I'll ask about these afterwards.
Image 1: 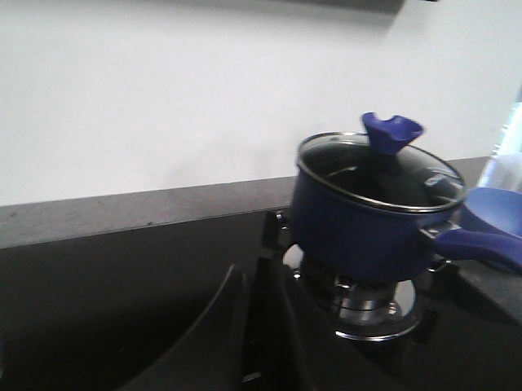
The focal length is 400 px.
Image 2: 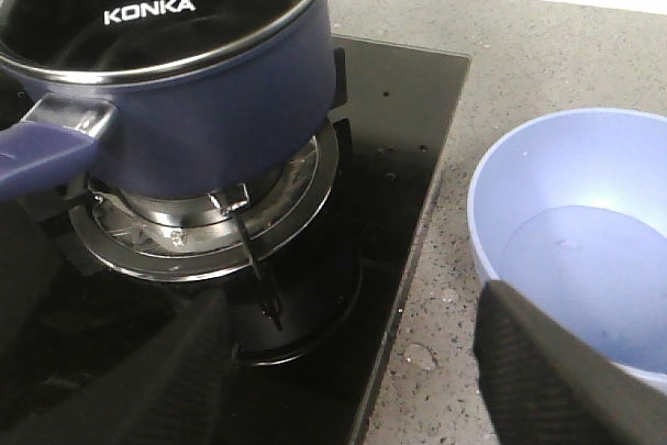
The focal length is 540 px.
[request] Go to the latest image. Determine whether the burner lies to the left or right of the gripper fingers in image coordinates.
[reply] left
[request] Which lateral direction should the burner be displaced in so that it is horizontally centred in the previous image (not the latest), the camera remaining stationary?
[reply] left
